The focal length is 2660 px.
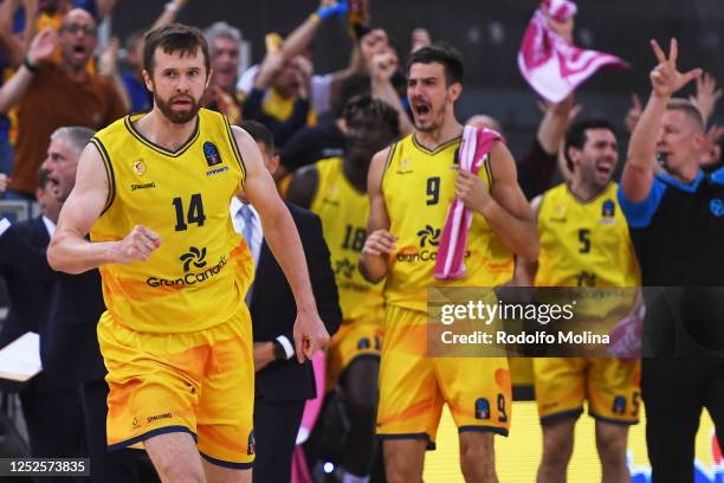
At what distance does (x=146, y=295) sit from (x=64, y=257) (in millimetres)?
1023

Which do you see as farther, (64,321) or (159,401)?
(64,321)

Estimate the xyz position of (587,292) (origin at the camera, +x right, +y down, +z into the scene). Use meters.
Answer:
(1.36, 0.31, 16.02)

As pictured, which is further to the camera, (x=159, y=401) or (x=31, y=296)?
(x=31, y=296)

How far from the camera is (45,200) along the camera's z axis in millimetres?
14367

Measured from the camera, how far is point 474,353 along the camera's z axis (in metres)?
13.5

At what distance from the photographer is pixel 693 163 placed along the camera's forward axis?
14.4 m

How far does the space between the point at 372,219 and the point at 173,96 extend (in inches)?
148

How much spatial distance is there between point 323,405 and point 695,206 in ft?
12.2

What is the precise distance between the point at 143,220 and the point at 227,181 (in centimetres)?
46

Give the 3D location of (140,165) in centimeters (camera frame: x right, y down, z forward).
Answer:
(-89, -31, 1071)

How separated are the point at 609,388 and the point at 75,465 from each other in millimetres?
3688

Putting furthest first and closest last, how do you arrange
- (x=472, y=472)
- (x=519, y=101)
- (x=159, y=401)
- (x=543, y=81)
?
(x=519, y=101), (x=543, y=81), (x=472, y=472), (x=159, y=401)

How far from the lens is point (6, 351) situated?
1458 centimetres

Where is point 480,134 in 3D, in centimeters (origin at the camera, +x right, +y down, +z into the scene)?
(62, -56, 1384)

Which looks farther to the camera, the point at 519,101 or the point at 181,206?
the point at 519,101

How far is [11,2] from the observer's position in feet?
61.2

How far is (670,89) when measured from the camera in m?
13.5

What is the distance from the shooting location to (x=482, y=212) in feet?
44.2

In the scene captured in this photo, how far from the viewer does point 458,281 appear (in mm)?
13633

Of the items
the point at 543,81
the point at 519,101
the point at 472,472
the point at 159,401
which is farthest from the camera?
the point at 519,101

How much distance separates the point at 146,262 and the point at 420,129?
3.53 metres

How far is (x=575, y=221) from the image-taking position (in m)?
16.3
